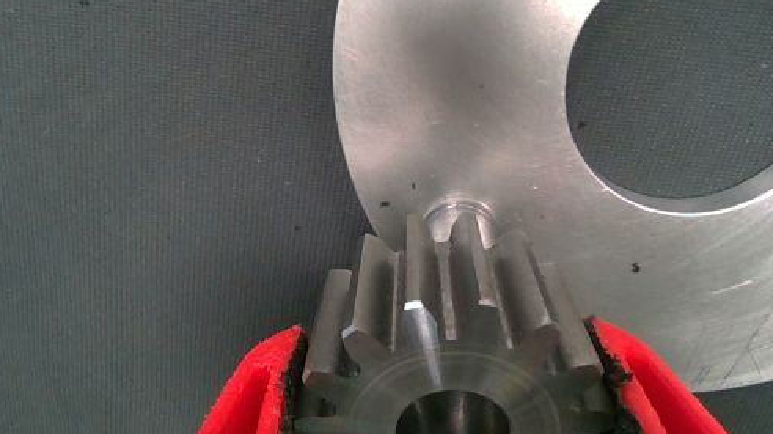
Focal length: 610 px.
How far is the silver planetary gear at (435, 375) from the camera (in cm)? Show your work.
Actual span ≈ 4.0 cm
Edge pixels: (306, 359), (607, 397)
Apparent span = √((607 − 306)² + (397 − 359)²) = 303 px
Distance = focal length × actual span ÷ apparent span = 610 × 4.0 ÷ 303 = 8.1 cm
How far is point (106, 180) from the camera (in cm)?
13.3
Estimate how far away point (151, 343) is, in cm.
14.8
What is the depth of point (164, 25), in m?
0.119
